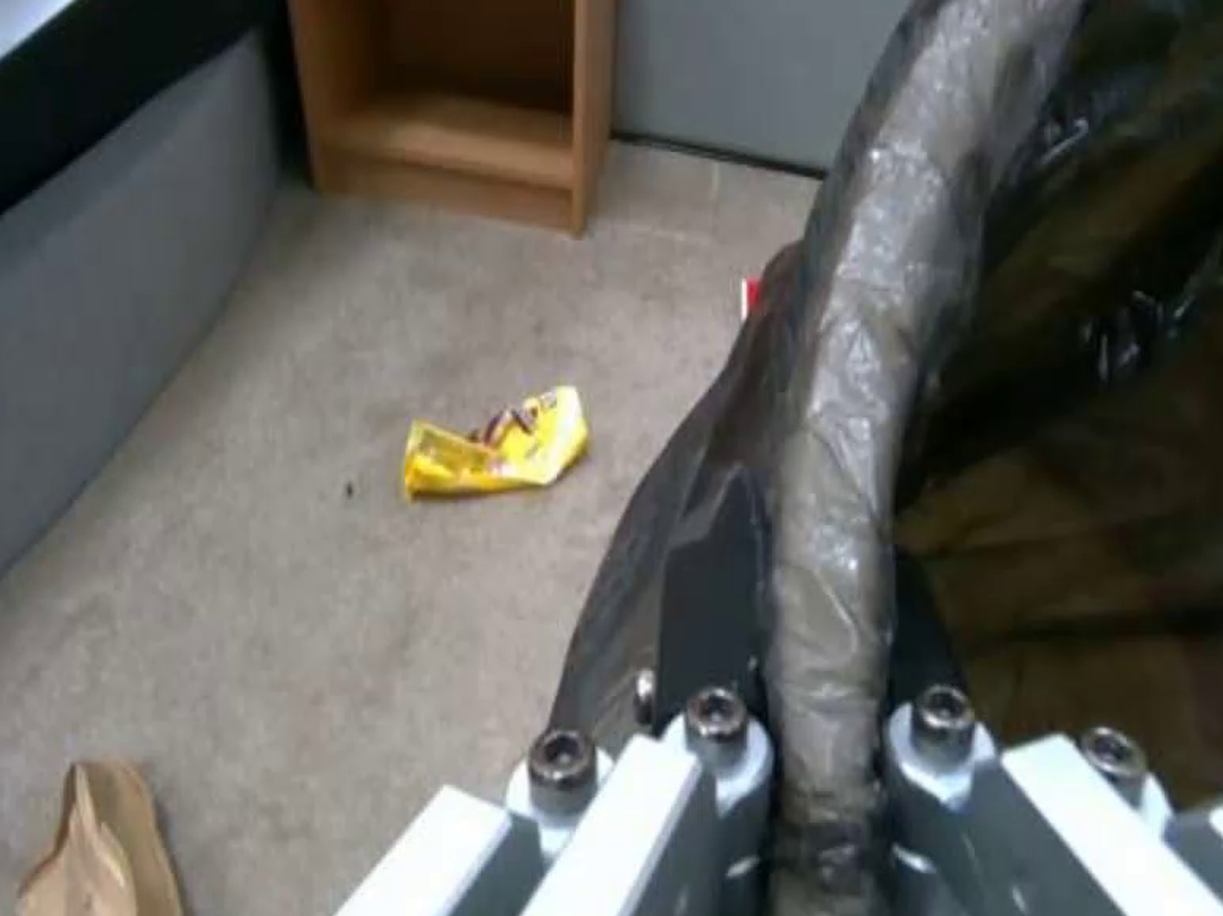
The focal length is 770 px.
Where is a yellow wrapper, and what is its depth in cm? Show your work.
Pixel: (532, 442)
Endpoints: (404, 472), (585, 428)
Size in pixels = sqrt((585 - 404)**2 + (472 - 428)**2) = 186 px
Actual size ~ 18.0 cm
Distance = focal length * actual size / size in pixels = 770 * 18.0 / 186 = 74.5 cm
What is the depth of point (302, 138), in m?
1.13
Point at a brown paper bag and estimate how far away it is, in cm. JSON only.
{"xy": [100, 905], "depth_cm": 43.6}
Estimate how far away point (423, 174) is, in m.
1.08
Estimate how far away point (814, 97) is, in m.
1.28
